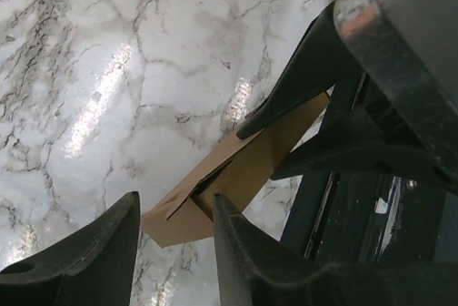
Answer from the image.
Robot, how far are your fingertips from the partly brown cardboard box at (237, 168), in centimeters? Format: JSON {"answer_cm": 5.0}
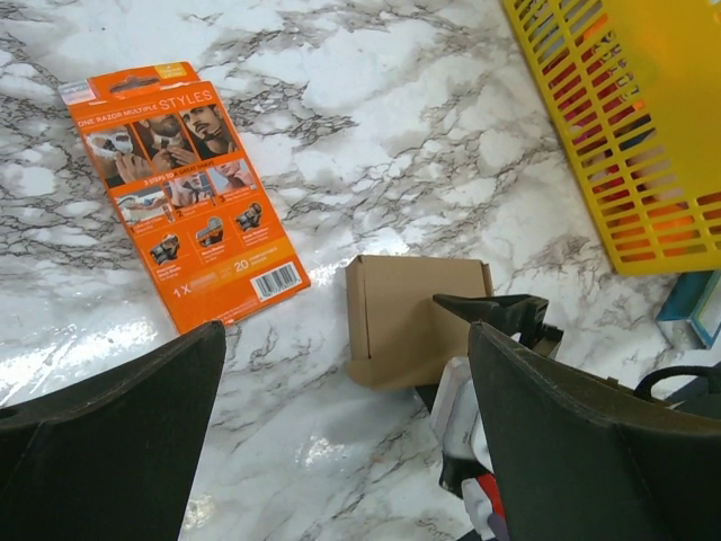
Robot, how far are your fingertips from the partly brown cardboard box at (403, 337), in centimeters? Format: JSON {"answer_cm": 21.2}
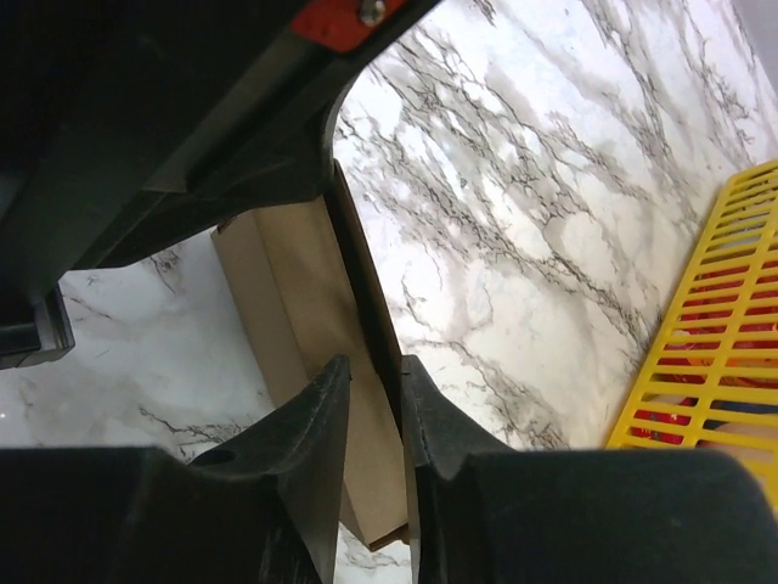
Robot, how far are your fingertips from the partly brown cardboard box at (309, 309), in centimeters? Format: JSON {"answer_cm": 2.8}
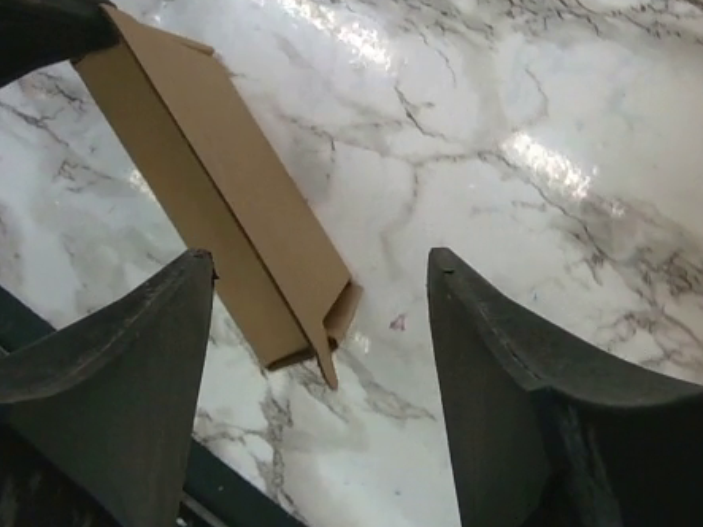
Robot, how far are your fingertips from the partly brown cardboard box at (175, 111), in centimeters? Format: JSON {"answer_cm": 8.7}
